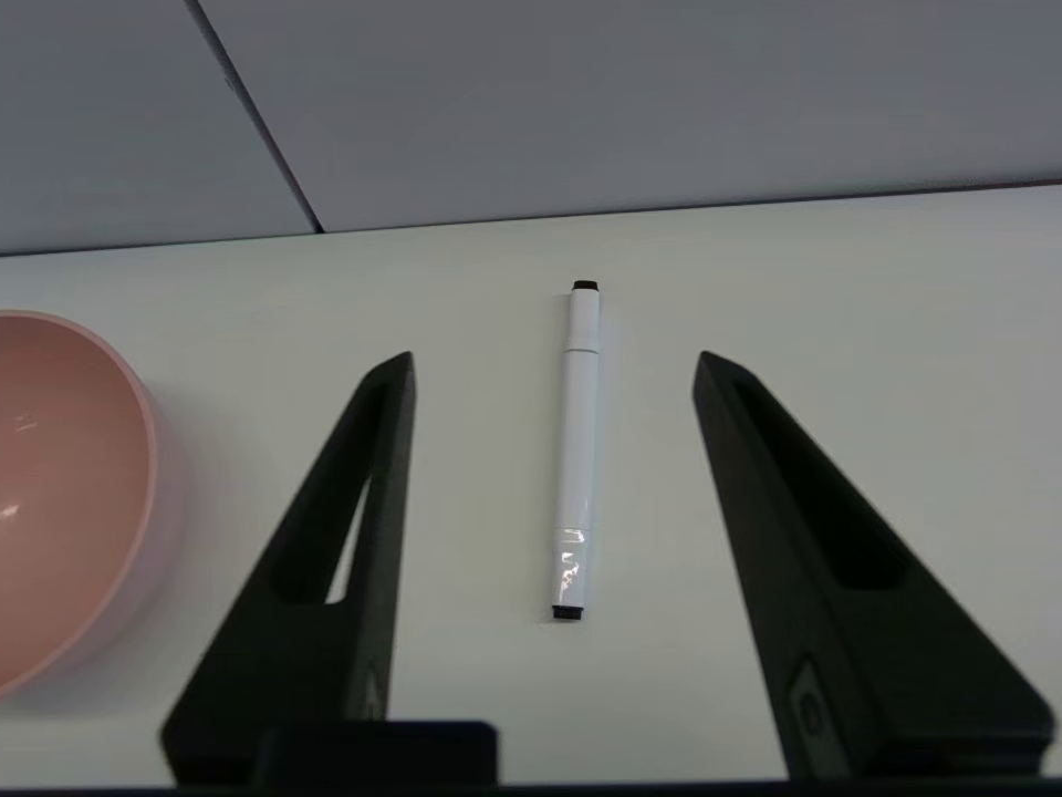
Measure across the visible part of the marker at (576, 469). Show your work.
Actual size ~ 16.5 cm
Edges: (570, 619), (584, 280)
Size in pixels = sqrt((584 - 570)**2 + (619 - 280)**2) = 339 px
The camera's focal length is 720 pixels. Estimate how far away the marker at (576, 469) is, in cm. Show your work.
Distance from the camera = focal length * actual size / size in pixels = 720 * 16.5 / 339 = 35.0 cm
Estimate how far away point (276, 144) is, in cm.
31.3
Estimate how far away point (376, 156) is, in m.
0.324
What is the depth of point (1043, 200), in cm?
36.5
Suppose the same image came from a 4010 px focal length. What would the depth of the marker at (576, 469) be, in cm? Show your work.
Distance from the camera = focal length * actual size / size in pixels = 4010 * 16.5 / 339 = 195.2 cm
